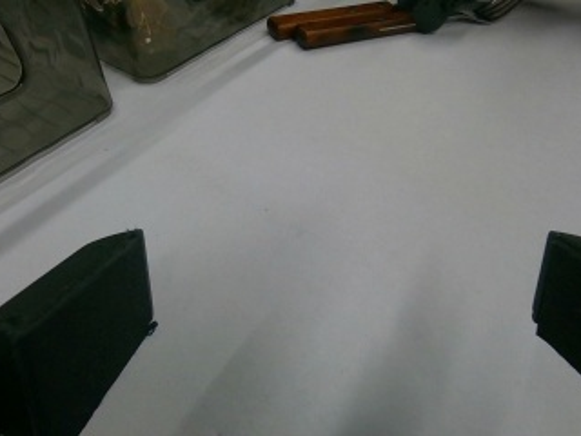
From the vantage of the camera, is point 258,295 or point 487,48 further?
point 487,48

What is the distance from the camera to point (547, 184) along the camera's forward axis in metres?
0.18

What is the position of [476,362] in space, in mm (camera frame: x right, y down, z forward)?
(62, 48, 127)

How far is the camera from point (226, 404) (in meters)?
0.12

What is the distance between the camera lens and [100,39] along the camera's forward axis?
0.682 ft

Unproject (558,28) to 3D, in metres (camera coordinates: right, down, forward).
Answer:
(0.213, -0.151, 0.302)

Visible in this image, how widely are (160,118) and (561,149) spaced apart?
0.21 m

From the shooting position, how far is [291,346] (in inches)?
5.03

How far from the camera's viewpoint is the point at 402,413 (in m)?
0.12

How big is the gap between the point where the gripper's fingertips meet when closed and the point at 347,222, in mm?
51

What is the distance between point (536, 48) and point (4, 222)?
0.34m

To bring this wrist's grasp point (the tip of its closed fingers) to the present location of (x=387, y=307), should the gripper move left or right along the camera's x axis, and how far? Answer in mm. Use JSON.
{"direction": "right", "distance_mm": 20}

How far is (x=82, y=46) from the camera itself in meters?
0.17

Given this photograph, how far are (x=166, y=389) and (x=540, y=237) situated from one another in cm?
15.7

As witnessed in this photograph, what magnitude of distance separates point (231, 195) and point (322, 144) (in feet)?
0.18

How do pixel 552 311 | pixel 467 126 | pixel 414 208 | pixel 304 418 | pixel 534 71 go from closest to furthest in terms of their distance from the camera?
pixel 552 311 < pixel 304 418 < pixel 414 208 < pixel 467 126 < pixel 534 71

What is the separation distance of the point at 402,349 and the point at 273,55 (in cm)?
18.9

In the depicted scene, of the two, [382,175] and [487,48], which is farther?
[487,48]

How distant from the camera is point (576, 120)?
0.22 meters

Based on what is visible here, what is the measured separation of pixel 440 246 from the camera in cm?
15.7

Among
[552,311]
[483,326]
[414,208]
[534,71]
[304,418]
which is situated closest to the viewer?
[552,311]

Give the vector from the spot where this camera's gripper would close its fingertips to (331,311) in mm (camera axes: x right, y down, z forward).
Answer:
(-1, 26, 24)

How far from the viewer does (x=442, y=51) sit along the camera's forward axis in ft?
0.86

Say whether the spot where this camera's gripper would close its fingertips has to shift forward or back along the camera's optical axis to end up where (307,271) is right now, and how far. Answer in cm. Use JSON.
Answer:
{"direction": "forward", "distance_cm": 3.4}

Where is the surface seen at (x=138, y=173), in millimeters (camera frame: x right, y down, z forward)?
(-65, -19, 172)

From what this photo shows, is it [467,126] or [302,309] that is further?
[467,126]

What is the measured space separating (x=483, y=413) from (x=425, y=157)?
11.6 centimetres
